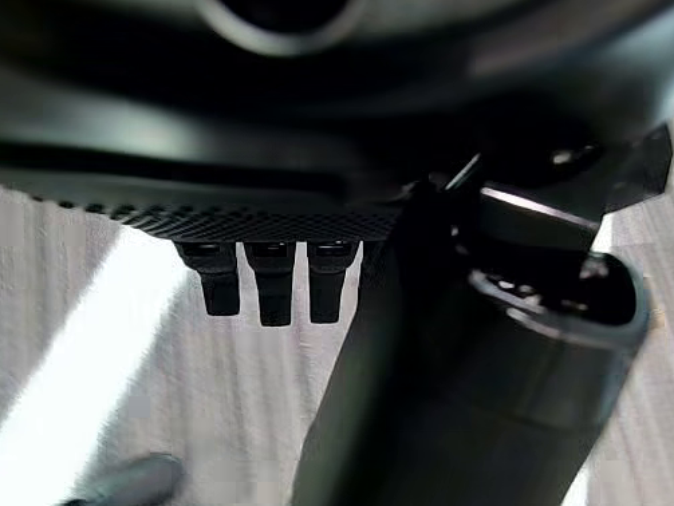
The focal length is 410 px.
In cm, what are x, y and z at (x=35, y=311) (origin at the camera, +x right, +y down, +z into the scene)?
(-43.4, 8.4, 56.3)

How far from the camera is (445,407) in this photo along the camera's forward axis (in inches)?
2.90

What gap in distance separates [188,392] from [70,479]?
0.607 feet

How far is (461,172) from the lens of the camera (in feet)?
0.24

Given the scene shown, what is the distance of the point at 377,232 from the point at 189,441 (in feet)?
1.92

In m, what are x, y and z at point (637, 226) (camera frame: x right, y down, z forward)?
(0.569, -0.047, 0.805)

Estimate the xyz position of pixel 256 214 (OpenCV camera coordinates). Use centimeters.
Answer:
(-1.8, -0.8, 9.0)

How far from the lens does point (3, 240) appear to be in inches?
22.81

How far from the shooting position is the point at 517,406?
69 millimetres

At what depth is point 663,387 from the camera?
73.9cm

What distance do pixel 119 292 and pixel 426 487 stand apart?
61.5cm

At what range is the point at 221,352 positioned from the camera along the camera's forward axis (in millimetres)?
601

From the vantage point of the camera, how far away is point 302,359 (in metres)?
0.63

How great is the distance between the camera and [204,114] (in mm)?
65

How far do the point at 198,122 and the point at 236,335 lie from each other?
0.58 metres

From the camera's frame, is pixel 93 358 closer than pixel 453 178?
No

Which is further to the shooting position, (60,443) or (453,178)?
(60,443)

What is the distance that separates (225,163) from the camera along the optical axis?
0.07 m

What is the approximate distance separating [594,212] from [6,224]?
743 millimetres

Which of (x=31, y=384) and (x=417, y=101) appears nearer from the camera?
(x=417, y=101)
